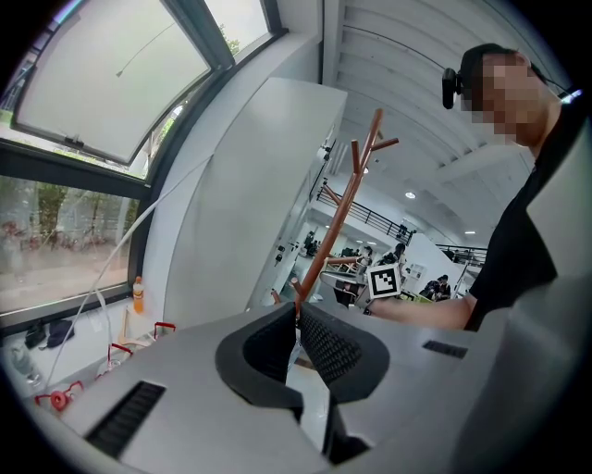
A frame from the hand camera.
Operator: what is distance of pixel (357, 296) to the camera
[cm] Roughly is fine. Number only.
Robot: 30
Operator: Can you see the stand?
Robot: Yes.
